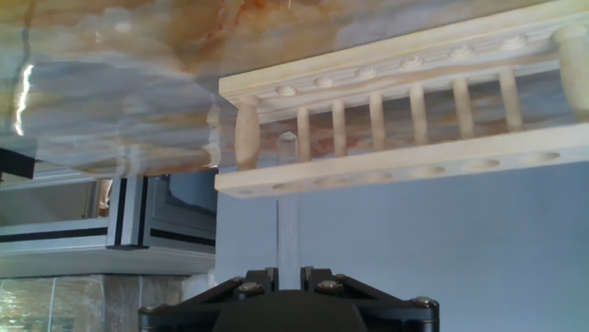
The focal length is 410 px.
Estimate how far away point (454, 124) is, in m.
0.41
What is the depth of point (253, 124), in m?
0.29
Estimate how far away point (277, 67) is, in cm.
28.7
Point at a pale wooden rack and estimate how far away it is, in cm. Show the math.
Location: (522, 41)
Edges: (395, 38), (411, 179)
Span in the image = sqrt((411 - 395)**2 + (179 - 38)**2) = 142 px
Real span ~ 8.9 cm
Distance from the camera = focal length * real span / span in the image = 410 * 8.9 / 142 = 25.7 cm
